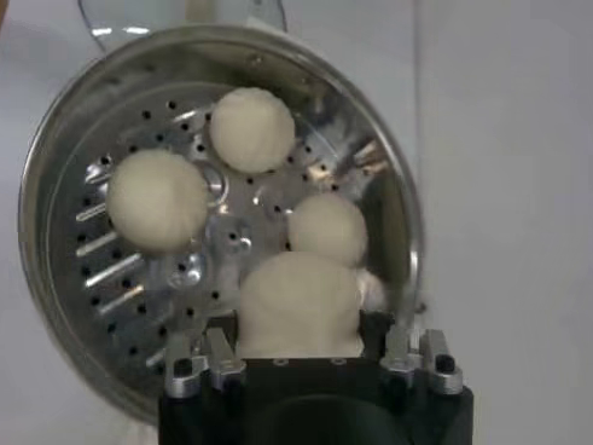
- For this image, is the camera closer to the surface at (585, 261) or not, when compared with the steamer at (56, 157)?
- No
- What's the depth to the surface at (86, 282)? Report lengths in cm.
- Approx. 28.5 centimetres
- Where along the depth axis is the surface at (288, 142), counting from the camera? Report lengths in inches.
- Approx. 13.6 inches
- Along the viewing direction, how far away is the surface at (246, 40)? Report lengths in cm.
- Approx. 31.0 centimetres
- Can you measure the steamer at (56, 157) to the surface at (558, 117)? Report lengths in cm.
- Approx. 53.9 centimetres
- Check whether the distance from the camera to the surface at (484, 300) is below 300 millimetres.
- No
